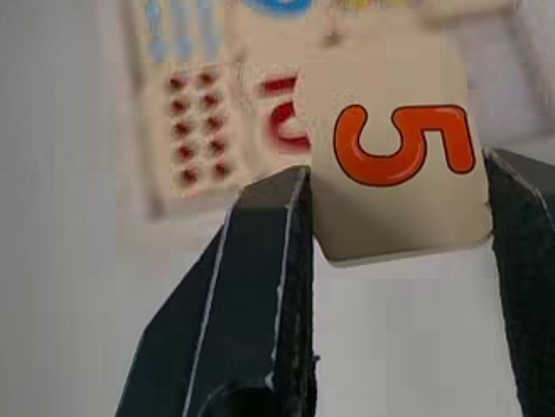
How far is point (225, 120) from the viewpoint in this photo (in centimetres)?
18.3

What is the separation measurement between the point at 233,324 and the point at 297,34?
13.5 cm

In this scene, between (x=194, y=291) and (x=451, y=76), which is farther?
(x=451, y=76)

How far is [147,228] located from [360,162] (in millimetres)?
89

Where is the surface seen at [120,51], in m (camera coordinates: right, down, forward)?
(-0.044, -0.045, 0.190)

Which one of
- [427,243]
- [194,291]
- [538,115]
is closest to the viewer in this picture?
[194,291]

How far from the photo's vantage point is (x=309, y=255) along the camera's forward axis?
9.3cm

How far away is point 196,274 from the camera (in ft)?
0.241

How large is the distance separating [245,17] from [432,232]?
4.50 inches

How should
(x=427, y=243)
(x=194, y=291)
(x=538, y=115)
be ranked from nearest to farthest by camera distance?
(x=194, y=291) < (x=427, y=243) < (x=538, y=115)

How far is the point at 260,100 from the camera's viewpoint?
7.23 inches

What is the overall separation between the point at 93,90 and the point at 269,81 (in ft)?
0.162

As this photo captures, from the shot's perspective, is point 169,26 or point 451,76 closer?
point 451,76

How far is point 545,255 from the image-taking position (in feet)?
0.236

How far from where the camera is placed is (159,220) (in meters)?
0.178

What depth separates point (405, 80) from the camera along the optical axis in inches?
4.24

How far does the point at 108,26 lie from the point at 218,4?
32 mm

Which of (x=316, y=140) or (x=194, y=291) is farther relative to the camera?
(x=316, y=140)

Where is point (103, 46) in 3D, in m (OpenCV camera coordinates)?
(-0.049, -0.046, 0.191)

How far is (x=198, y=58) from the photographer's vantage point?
187 mm

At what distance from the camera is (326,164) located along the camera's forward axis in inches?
4.06

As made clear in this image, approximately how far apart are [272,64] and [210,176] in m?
0.036

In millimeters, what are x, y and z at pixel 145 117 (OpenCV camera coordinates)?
(-36, -25, 185)
